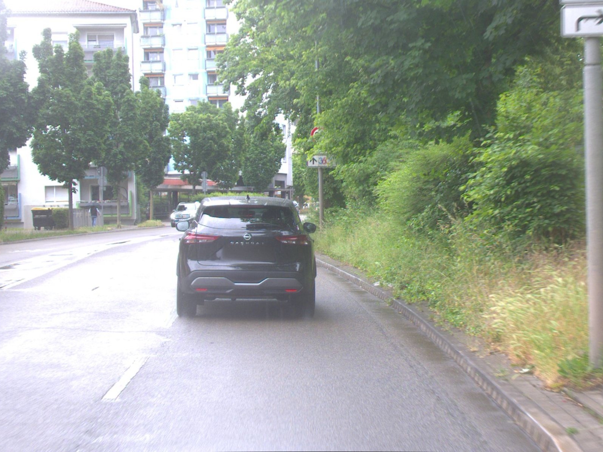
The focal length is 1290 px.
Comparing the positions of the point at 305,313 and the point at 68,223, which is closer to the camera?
the point at 305,313

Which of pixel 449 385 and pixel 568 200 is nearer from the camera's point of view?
pixel 449 385

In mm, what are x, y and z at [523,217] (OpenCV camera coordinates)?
(2478, -93, 14402)

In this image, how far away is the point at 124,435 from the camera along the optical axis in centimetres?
830

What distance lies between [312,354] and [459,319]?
7.90ft

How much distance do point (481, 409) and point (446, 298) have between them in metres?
7.60

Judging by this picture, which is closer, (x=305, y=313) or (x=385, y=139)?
(x=305, y=313)

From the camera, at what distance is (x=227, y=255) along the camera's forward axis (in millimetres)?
16001

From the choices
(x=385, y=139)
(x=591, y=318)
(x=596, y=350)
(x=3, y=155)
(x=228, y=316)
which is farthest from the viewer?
(x=3, y=155)

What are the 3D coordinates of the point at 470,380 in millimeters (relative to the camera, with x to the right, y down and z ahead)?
(1440, 1312, 11015)

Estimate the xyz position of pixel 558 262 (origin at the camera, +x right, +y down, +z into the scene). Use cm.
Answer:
(269, 38, 1348)

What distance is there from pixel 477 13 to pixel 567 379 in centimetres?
1046

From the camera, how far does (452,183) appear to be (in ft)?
68.9

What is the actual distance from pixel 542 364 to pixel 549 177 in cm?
401

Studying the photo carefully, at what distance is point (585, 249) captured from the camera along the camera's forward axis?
14090 mm

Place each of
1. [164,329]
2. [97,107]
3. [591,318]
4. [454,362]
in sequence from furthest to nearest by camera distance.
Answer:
[97,107]
[164,329]
[454,362]
[591,318]

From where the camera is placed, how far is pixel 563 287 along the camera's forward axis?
39.1 feet

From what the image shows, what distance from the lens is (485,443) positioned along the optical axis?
821cm

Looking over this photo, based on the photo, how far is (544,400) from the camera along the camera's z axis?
927 centimetres

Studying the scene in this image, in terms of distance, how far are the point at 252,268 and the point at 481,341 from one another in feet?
14.2

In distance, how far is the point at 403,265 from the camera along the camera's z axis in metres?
22.6

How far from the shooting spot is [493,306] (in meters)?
13.7

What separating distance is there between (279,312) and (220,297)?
0.76 metres
